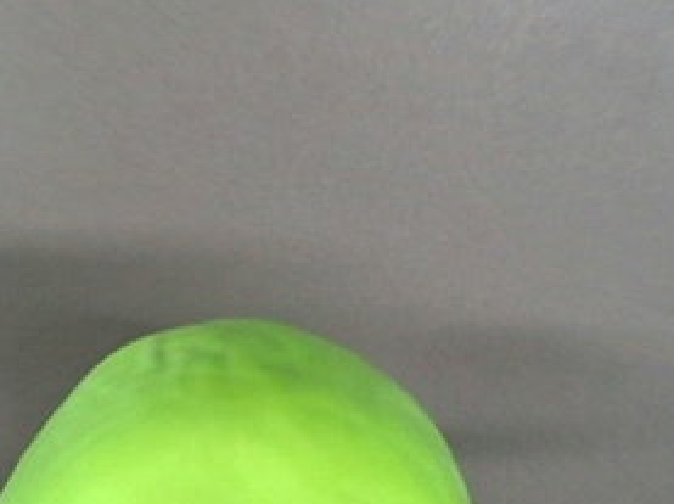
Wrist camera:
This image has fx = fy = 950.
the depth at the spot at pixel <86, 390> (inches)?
5.3 inches.
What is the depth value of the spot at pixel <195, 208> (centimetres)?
23.1 centimetres.
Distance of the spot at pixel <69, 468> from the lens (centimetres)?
12.1 centimetres.
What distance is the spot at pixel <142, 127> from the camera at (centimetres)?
22.8 centimetres.
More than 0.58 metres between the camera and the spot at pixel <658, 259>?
No.
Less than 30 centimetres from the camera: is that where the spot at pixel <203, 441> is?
Yes.
